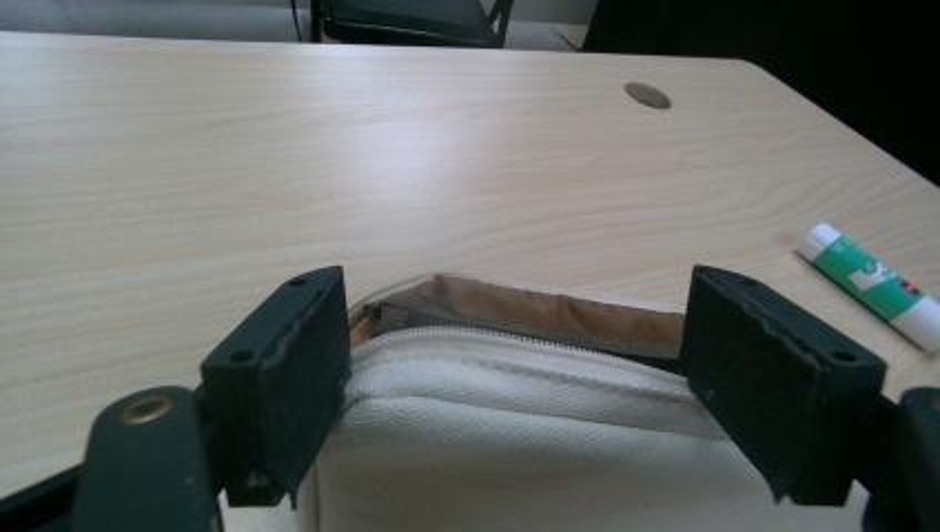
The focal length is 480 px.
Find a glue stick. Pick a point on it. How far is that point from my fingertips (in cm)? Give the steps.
Where the fingertips would meet: pixel (511, 298), depth: about 11.4 cm
Glue stick: pixel (870, 284), depth: about 30.6 cm
Ahead = object depth - fingertip depth = 30.6 - 11.4 = 19.2 cm
Right of the fingertips: about 24.7 cm
Down from the fingertips: about 0.4 cm
Total distance = sqrt(ahead^2 + right^2 + down^2) = sqrt(19.2^2 + 24.7^2 + 0.4^2) = 31.3 cm
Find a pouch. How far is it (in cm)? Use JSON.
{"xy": [522, 442], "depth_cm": 8.9}
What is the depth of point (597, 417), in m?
0.090
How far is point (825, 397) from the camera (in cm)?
6.3
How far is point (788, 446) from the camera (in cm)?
6.8
